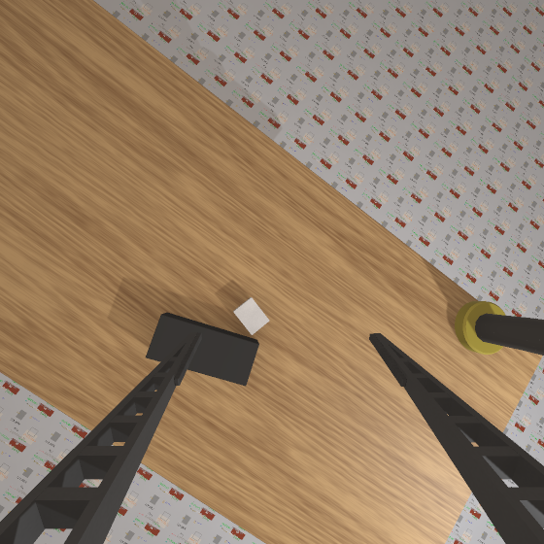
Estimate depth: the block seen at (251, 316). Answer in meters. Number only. 0.40
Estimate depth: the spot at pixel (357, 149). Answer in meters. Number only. 1.29
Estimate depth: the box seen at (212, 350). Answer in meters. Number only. 0.37
